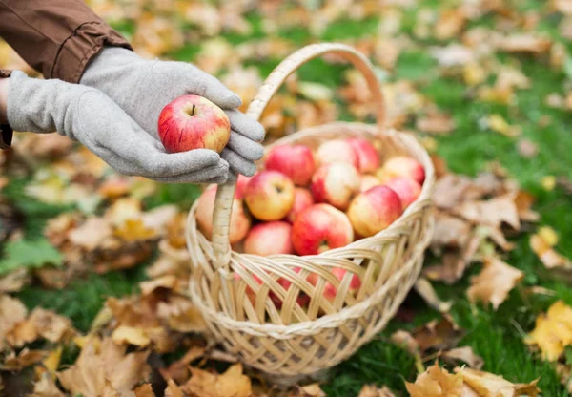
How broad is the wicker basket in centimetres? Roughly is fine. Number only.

34

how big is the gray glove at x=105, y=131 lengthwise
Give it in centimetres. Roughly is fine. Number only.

24

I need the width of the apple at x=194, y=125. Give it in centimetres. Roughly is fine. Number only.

7

